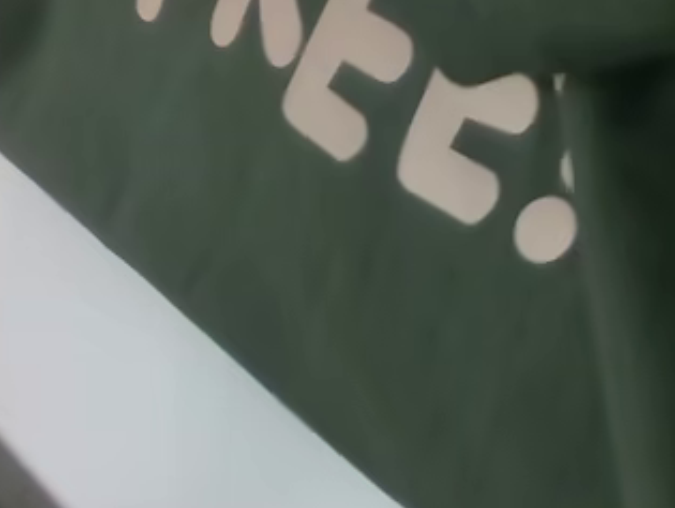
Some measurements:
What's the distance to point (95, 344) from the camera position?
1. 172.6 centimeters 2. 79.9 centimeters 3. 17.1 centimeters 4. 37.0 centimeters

4

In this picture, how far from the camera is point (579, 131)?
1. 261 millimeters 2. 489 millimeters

1

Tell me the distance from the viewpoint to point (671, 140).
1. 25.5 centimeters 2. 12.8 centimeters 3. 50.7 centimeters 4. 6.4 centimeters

1

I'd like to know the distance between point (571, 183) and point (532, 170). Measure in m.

0.010 meters.

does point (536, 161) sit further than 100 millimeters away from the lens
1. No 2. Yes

2

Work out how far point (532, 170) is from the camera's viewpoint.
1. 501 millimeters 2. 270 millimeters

2

